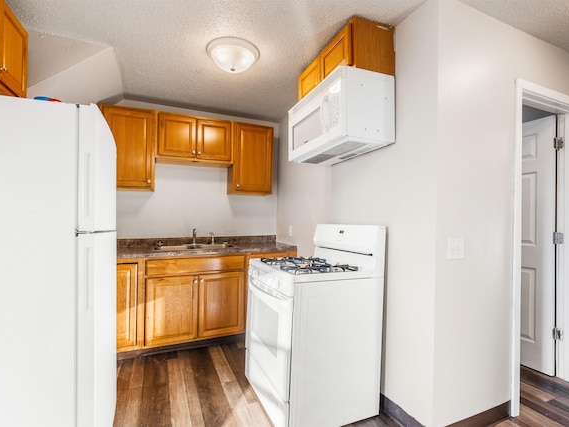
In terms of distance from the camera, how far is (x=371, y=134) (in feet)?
5.87

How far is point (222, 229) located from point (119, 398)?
187 cm

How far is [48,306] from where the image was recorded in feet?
3.93

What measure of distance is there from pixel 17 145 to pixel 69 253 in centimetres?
44

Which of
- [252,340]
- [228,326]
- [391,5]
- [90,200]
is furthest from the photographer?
[228,326]

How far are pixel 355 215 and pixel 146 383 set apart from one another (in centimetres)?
193

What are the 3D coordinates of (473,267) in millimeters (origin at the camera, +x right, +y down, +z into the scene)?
(1072, 306, 1711)

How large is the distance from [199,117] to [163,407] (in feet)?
8.33

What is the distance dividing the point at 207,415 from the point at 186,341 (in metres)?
1.00

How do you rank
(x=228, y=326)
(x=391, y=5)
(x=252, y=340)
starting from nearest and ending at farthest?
1. (x=391, y=5)
2. (x=252, y=340)
3. (x=228, y=326)

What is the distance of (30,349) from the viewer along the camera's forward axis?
1.18 meters

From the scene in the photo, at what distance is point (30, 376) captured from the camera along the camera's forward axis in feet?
3.89

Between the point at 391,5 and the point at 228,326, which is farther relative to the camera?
the point at 228,326

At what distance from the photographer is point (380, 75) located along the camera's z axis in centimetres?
183

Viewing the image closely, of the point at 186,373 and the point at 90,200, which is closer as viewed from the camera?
the point at 90,200

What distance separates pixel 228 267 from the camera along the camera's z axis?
2.93 m

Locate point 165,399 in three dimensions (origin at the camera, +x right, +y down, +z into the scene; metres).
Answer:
(-0.77, 1.22, 2.03)

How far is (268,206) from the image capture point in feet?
12.5

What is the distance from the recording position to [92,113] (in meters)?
1.25

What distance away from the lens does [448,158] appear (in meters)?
1.63

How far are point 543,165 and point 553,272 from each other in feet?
2.69

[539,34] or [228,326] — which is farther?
[228,326]

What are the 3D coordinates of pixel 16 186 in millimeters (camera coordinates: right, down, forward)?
(-990, -100, 1167)
